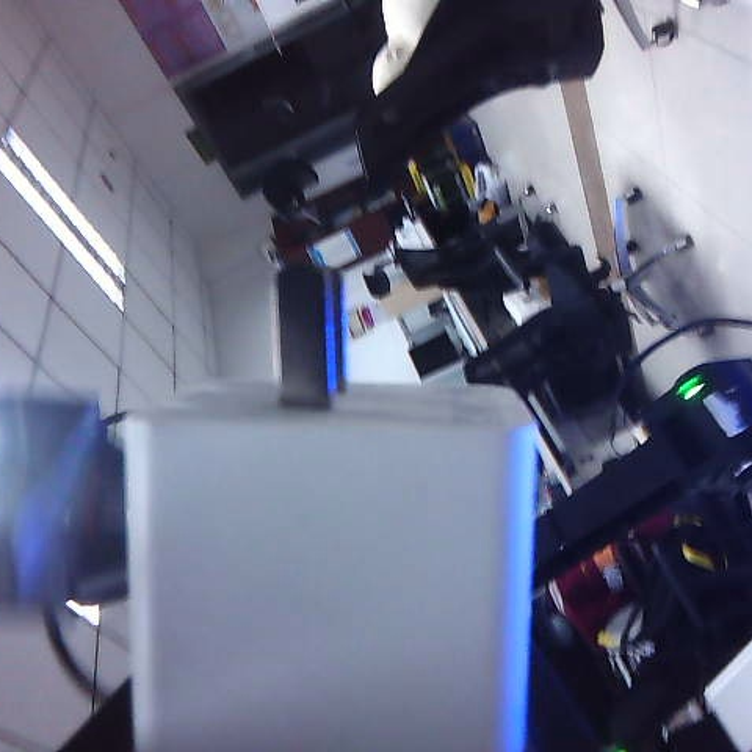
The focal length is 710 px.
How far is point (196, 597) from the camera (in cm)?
8.1
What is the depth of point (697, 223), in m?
2.437
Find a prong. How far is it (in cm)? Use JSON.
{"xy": [310, 336], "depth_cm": 8.4}
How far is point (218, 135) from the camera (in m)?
5.819
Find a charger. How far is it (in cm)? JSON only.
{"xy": [317, 566], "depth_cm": 8.0}
